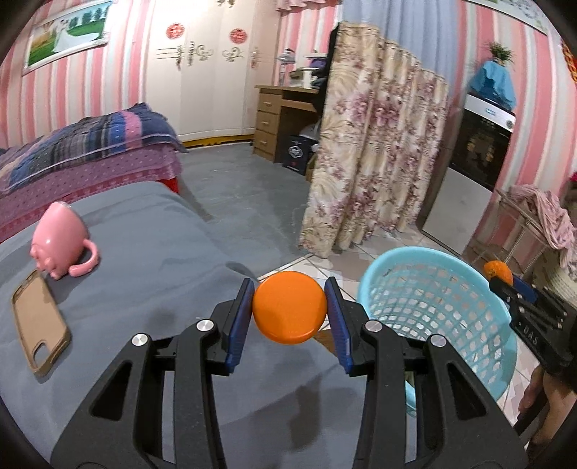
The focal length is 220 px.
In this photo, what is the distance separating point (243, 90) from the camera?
229.7 cm

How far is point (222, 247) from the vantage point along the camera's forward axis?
0.904 ft

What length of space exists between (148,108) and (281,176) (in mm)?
1537

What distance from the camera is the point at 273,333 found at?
0.099 metres

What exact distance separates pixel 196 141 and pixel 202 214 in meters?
1.553

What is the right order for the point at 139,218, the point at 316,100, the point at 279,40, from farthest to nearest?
the point at 279,40 → the point at 316,100 → the point at 139,218

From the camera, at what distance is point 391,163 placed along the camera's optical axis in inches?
34.37

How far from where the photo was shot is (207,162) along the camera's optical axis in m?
1.954

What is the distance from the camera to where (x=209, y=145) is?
2.406 m

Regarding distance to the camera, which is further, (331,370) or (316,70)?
(316,70)

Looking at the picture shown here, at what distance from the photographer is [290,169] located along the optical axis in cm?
198.6

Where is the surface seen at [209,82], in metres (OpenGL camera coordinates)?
(-0.883, 1.657, -1.998)

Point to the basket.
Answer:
[437,318]

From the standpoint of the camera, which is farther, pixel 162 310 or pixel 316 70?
pixel 316 70

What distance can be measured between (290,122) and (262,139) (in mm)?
370

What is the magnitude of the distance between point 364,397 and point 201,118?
8.897ft

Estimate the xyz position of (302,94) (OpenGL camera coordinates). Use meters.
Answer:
(0.116, 1.139, -1.630)

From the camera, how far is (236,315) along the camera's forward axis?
84mm
